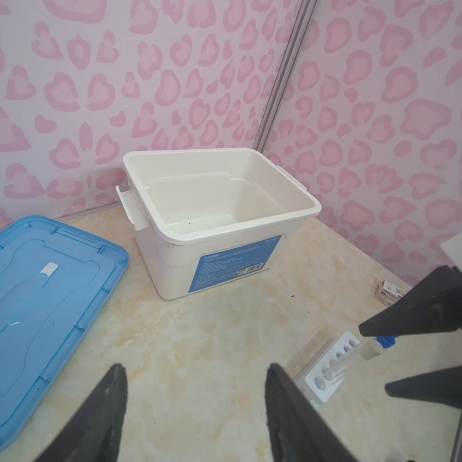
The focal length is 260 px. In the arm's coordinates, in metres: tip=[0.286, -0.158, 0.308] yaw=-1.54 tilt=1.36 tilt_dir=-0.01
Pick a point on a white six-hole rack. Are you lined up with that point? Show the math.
White six-hole rack: at (314, 374)
Spot straight below the gripper: below the image
Error right in the image ≈ 0.233 m
Error up in the image ≈ 0.127 m
Image right, in the arm's axes = (cos(yaw), sin(yaw)) = (cos(-1.54), sin(-1.54)) = (0.031, -1.000)
Image up, in the arm's axes = (-sin(yaw), cos(yaw)) = (1.000, 0.031)
Move = error right × image right + error up × image up = 0.233 × (0.031, -1.000) + 0.127 × (1.000, 0.031) = (0.134, -0.229) m
New position = tip + move = (0.286, -0.158) + (0.134, -0.229) = (0.420, -0.387) m
Length of the move = √(0.134² + (-0.229)²) = 0.265 m
Lined up (within 0.02 m)? 0.265 ≥ 0.02, so no
